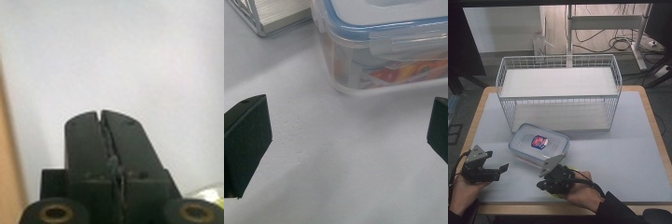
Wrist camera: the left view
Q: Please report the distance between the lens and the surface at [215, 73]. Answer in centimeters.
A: 18.7 centimeters
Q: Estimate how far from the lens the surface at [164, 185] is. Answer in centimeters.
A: 8.0 centimeters
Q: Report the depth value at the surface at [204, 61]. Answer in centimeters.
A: 18.9 centimeters
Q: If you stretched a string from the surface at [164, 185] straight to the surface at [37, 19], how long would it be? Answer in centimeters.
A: 13.9 centimeters
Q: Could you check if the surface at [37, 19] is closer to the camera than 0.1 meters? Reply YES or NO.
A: NO
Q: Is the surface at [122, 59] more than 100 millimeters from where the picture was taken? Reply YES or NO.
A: YES
